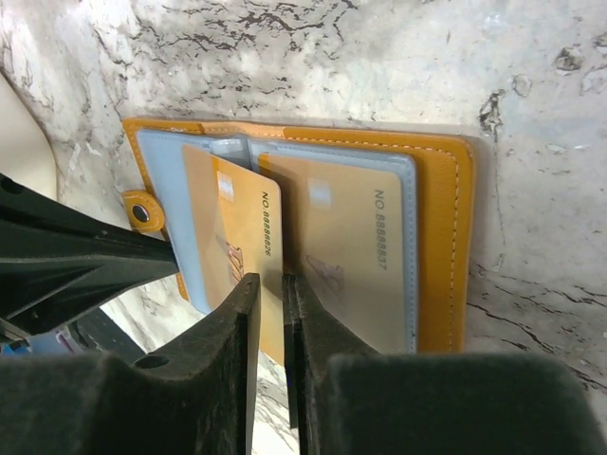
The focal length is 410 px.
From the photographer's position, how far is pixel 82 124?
0.790 ft

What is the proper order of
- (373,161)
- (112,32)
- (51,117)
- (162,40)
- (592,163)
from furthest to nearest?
(51,117), (112,32), (162,40), (373,161), (592,163)

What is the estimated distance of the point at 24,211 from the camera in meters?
0.170

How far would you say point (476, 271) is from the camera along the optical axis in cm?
11.1

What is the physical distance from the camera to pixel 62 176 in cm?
30.0

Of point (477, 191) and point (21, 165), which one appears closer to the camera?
point (477, 191)

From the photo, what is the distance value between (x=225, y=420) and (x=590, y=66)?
91mm

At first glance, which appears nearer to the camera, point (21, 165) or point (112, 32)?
point (112, 32)

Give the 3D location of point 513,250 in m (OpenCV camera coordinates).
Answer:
(0.052, 0.006, 0.102)

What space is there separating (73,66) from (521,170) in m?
0.228

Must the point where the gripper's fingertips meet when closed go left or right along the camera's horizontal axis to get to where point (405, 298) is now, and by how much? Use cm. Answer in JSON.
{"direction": "right", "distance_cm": 4.1}

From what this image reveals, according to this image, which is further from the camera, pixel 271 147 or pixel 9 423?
pixel 271 147

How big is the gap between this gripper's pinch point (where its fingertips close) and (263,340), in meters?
0.039

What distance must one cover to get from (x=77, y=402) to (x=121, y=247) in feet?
0.575

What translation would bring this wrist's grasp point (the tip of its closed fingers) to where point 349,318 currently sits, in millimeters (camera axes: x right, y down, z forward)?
(26, 12, -8)

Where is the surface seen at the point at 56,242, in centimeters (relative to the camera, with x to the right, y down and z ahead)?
(-10.7, 0.6, 17.4)

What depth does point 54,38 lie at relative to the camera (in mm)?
221

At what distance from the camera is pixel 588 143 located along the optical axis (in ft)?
0.275

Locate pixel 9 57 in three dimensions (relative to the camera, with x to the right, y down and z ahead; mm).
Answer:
(-203, -118, 276)

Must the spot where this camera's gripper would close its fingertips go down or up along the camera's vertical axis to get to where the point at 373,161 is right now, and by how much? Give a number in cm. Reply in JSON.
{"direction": "up", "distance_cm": 3.7}

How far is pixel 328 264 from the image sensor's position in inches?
5.40

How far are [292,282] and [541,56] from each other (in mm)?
86

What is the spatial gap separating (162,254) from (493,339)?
153 mm

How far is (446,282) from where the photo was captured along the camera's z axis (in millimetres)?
115

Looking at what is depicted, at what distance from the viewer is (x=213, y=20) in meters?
0.138

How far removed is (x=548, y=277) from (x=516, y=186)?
24mm

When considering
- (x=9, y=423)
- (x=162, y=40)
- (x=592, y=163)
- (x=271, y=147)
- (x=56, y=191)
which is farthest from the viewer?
(x=56, y=191)
